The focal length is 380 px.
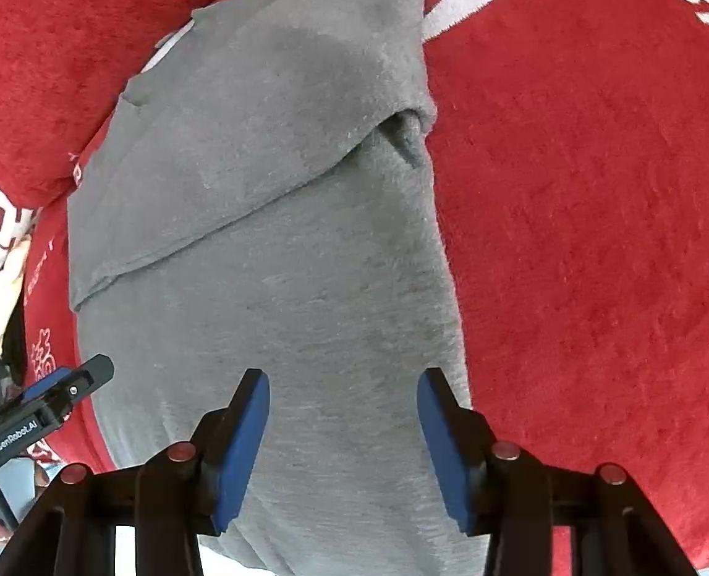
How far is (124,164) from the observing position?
0.29 metres

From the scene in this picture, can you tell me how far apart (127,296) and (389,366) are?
0.25m

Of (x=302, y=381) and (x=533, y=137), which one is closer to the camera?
(x=533, y=137)

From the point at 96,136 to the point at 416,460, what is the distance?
50.5 centimetres

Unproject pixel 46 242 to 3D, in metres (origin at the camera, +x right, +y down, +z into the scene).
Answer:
(-0.557, -0.078, 0.515)

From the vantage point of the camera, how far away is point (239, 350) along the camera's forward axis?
208 millimetres

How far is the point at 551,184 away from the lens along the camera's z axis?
13.3 cm

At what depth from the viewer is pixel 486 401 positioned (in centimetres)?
14.5

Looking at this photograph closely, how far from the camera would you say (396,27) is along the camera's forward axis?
15.8 cm

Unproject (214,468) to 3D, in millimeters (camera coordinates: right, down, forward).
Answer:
(-30, 39, 72)

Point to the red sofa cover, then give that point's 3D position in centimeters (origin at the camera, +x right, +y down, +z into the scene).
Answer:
(628,231), at (10.7, -2.1, 11.7)

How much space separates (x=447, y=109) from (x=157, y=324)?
0.795 ft

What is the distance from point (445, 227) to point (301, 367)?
9.7 cm

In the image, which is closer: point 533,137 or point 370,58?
point 533,137

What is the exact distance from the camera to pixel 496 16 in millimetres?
142

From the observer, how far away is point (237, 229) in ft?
0.69

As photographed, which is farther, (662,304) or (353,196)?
(353,196)

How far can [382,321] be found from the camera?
0.535 ft
